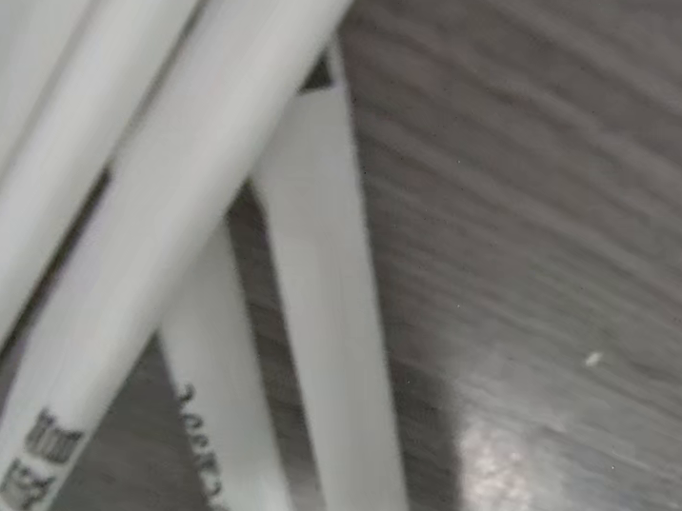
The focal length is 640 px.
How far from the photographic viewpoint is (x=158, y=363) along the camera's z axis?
0.288ft

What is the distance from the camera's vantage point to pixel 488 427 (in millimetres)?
96

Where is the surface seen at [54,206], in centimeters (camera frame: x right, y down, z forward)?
(-3.1, -0.5, 7.1)

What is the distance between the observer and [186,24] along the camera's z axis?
0.220 feet

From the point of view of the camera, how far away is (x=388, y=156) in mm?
82

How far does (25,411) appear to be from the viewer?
0.078 metres

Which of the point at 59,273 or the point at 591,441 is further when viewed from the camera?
the point at 591,441

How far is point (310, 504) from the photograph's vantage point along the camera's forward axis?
0.097 m

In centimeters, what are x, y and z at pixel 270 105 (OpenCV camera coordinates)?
(-0.7, -1.5, 6.9)

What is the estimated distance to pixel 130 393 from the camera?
89 mm

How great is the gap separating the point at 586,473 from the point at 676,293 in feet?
0.100

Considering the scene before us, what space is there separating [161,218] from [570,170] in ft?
0.172

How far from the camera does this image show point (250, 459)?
3.47 inches

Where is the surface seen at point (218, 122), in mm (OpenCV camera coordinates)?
(-13, -13, 69)

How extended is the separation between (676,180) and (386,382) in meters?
0.047

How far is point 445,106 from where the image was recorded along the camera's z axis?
80 mm

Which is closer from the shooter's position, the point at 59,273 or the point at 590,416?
the point at 59,273

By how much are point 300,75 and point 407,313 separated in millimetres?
35

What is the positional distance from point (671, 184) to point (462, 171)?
0.097 feet
